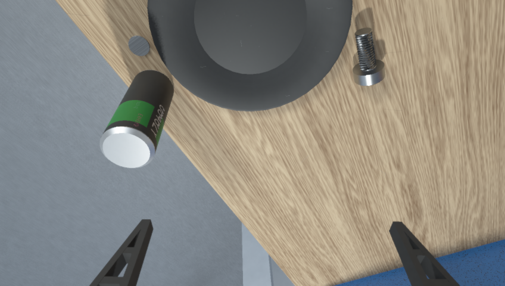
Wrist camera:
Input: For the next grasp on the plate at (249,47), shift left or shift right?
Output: left
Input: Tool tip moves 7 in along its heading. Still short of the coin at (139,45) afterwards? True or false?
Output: true
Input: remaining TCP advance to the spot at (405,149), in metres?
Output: 0.305 m
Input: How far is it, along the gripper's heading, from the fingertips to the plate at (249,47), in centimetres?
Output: 28.4 cm
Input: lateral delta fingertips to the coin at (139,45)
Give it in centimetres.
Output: 14.7 cm left
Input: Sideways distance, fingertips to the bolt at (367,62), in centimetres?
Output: 13.0 cm right
